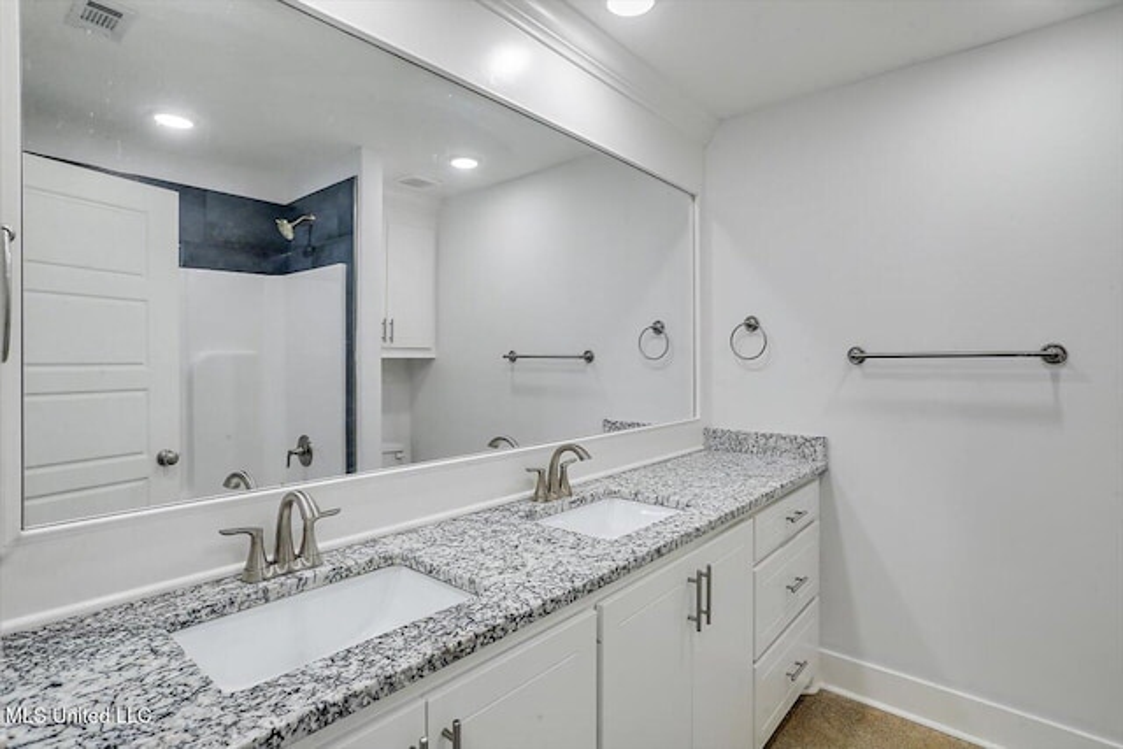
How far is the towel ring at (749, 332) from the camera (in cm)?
251.6
